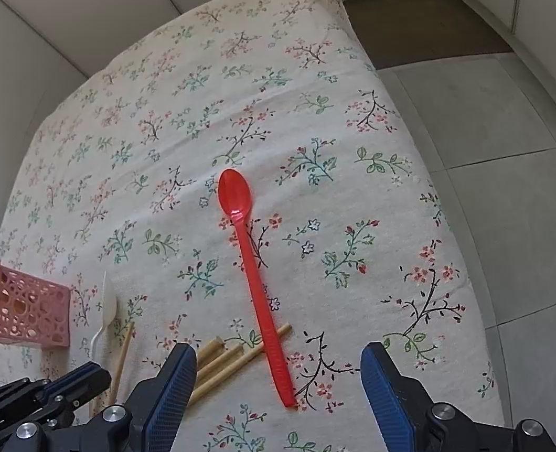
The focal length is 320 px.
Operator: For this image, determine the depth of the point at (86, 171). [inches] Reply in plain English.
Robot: The depth of the point at (86, 171) is 15.1 in.
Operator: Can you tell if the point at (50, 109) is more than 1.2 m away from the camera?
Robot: no
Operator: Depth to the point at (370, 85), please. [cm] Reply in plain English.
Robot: In camera coordinates, the point at (370, 85) has a depth of 28.0 cm.
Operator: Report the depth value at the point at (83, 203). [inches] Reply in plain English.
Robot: Relative to the camera, the point at (83, 203) sits at a depth of 14.3 in.
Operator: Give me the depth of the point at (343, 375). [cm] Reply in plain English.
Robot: The point at (343, 375) is at a depth of 19.4 cm.
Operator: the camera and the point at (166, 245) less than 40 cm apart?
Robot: yes
